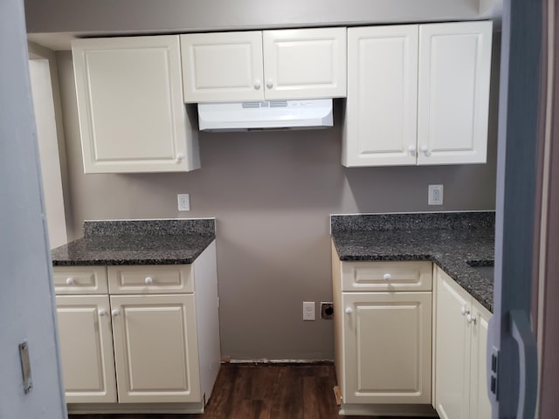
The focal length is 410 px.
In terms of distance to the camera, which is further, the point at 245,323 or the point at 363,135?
the point at 245,323

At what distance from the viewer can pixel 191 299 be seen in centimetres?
205

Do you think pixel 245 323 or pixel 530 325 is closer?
pixel 530 325

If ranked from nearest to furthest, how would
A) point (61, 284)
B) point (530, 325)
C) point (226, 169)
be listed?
point (530, 325) < point (61, 284) < point (226, 169)

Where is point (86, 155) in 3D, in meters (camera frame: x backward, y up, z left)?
(-2.23, 0.29, 1.05)

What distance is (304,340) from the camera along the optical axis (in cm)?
269

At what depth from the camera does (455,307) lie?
5.54 feet

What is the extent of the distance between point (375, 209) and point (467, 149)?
0.64m

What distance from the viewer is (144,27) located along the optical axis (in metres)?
2.10

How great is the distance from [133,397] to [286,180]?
148 cm

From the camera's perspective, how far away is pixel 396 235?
94.0 inches

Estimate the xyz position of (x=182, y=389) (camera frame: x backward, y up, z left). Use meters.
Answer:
(-2.13, -0.94, 0.51)

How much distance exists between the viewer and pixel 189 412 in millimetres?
2219

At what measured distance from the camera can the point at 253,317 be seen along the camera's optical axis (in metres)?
2.67

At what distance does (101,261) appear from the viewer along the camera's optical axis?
2.01 meters

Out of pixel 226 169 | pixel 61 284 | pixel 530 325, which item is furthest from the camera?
pixel 226 169

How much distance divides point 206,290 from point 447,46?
1.83m

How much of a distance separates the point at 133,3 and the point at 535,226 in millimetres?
2137

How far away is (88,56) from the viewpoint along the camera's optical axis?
2139 mm

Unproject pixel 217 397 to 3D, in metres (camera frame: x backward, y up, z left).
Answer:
(-2.36, -1.09, 0.36)

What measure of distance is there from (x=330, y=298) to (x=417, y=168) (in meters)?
0.99

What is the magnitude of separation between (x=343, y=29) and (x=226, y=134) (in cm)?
91
